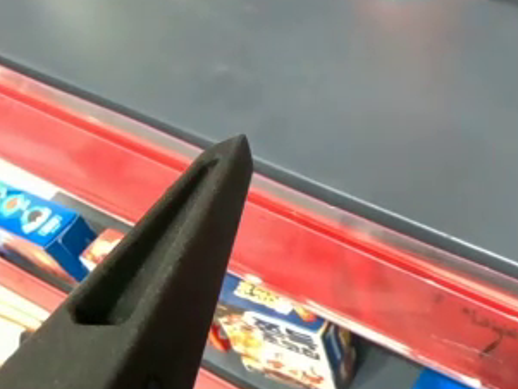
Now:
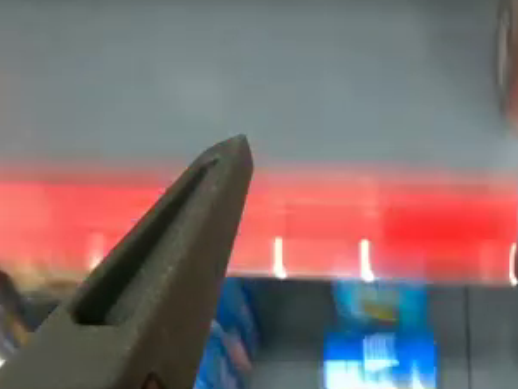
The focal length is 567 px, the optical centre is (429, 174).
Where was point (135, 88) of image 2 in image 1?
out of view
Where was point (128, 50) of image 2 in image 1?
out of view
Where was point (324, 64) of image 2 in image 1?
out of view
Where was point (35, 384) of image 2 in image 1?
on the gripper
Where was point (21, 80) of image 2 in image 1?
out of view
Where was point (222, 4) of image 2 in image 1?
out of view
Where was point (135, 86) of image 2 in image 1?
out of view
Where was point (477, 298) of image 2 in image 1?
out of view
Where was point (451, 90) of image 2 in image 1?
out of view
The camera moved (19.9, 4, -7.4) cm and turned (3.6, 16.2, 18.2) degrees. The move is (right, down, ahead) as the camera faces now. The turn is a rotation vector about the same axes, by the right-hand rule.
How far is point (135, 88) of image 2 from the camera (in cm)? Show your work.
Match in image 1: out of view, so can't triangulate
Depth by eye ≈ 28.1 cm
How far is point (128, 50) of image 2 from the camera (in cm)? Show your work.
Match in image 1: out of view, so can't triangulate
Depth by eye ≈ 30.2 cm
